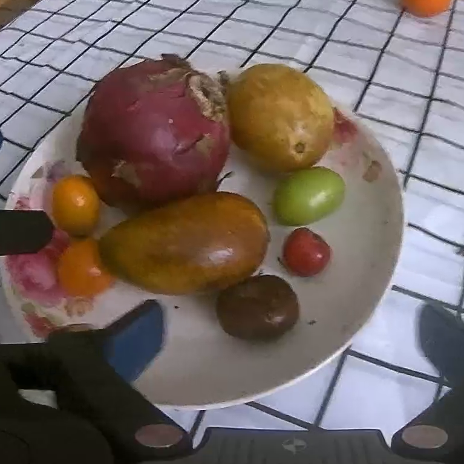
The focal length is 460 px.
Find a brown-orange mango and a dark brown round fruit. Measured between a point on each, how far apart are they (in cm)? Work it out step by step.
Brown-orange mango: pixel (187, 242), depth ≈ 18.0 cm
Dark brown round fruit: pixel (258, 306), depth ≈ 18.0 cm
Gap in the image plane ≈ 3.8 cm
Depth gap = 18.0 − 18.0 = 0.0 cm
Distance = √(gap in the image plane² + depth gap²) = √(3.8² + 0.0²) = 3.8 cm
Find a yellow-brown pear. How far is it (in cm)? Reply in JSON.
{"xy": [281, 115], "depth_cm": 21.6}
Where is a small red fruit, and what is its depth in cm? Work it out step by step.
Position in the image: (307, 251)
Edge pixels: (287, 237), (321, 271)
Apparent span = √((321 − 287)² + (271 − 237)²) = 48 px
True span ≈ 2.2 cm
Distance from the camera = focal length × true span / apparent span = 460 × 2.2 / 48 = 21.1 cm
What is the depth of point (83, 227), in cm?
21.1
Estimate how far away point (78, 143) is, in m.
0.200
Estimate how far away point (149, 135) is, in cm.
18.7
